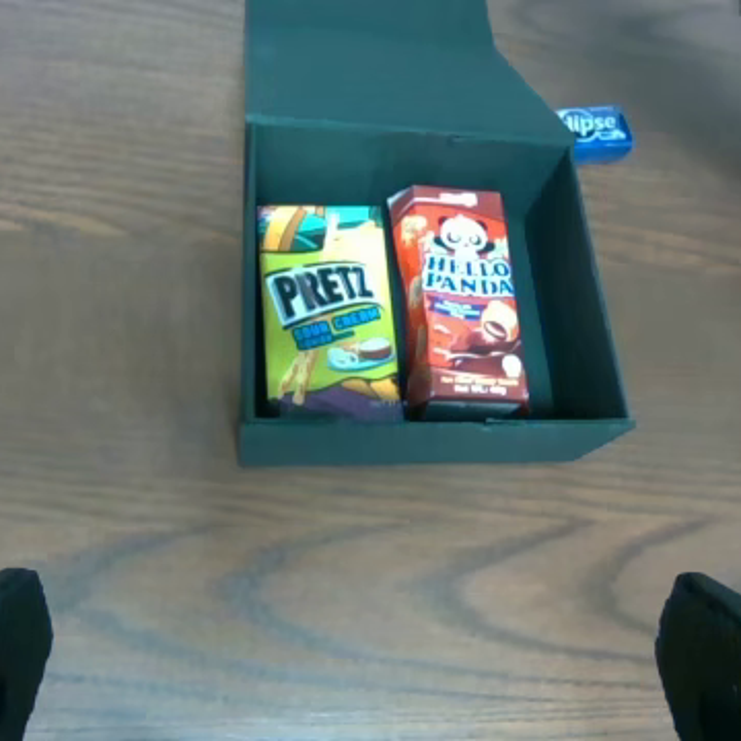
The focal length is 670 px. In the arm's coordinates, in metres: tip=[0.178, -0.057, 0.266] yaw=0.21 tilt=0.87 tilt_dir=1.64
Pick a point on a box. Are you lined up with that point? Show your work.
Box: at (392, 103)
Spot straight below the gripper: (257, 643)
Error right in the image ≈ 0.061 m
Error up in the image ≈ 0.310 m
Image right, in the arm's axes = (cos(yaw), sin(yaw)) = (cos(0.21), sin(0.21)) = (0.978, 0.208)
Image up, in the arm's axes = (-sin(yaw), cos(yaw)) = (-0.208, 0.978)
Move = error right · image right + error up · image up = 0.061 · (0.978, 0.208) + 0.310 · (-0.208, 0.978) = (-0.005, 0.316) m
Goal = tip + move = (0.178, -0.057) + (-0.005, 0.316) = (0.173, 0.259) m
Distance to move = √((-0.005)² + 0.316²) = 0.316 m
Lined up (within 0.02 m)? 0.316 ≥ 0.02, so no
